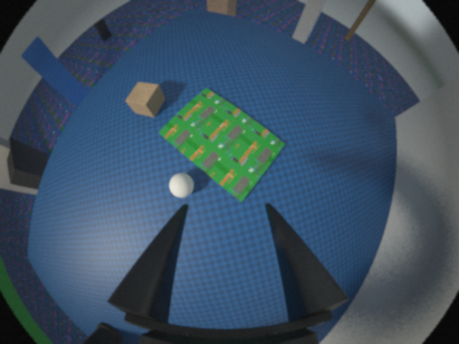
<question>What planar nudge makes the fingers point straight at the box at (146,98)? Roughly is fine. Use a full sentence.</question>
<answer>Getting the TCP in line with the box takes 17 centimeters to the left and 10 centimeters up.</answer>
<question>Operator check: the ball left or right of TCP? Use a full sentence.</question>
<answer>With the gripper as reference, the ball sits to the left.</answer>
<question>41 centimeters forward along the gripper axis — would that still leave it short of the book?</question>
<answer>no</answer>
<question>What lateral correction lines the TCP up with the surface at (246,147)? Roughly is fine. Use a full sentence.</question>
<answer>With respect to the gripper tips, the lateral displacement of the surface at (246,147) is 4 centimeters to the right.</answer>
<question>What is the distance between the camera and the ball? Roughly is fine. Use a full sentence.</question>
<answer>Relative to the camera, the ball sits at a depth of 27 centimeters.</answer>
